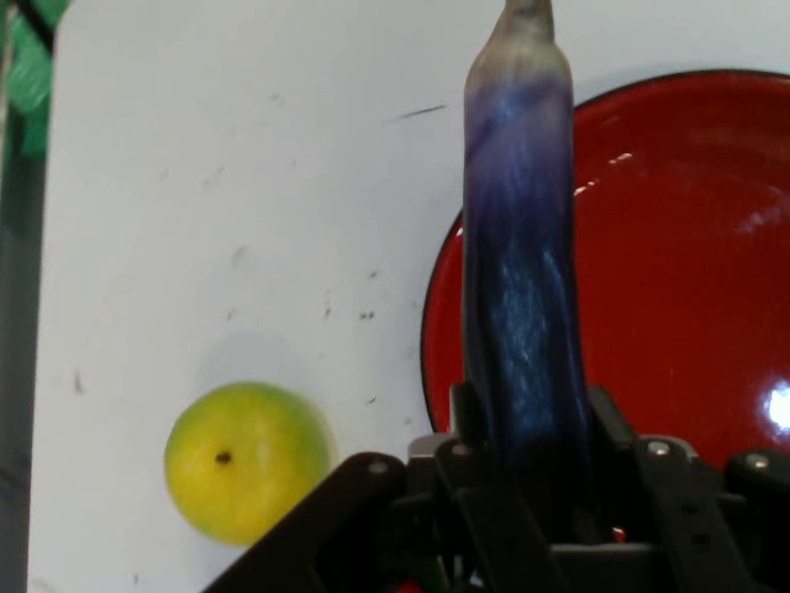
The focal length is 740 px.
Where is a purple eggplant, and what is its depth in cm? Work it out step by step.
Position in the image: (521, 261)
Opposite edges: (464, 274), (572, 267)
Span in pixels = sqrt((572 - 464)**2 + (274 - 267)**2) = 108 px
Real span ~ 2.3 cm
Distance = focal length * real span / span in pixels = 740 * 2.3 / 108 = 15.8 cm
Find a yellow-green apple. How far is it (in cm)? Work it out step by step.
Position in the image: (246, 458)
Opposite edges: (181, 513), (303, 399)
Span in pixels = sqrt((303 - 181)**2 + (513 - 399)**2) = 167 px
Real span ~ 8.1 cm
Distance = focal length * real span / span in pixels = 740 * 8.1 / 167 = 35.9 cm
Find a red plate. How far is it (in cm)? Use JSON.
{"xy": [691, 247], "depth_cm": 36.1}
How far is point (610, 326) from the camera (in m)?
0.369
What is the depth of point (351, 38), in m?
0.468
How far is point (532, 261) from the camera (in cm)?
15.3
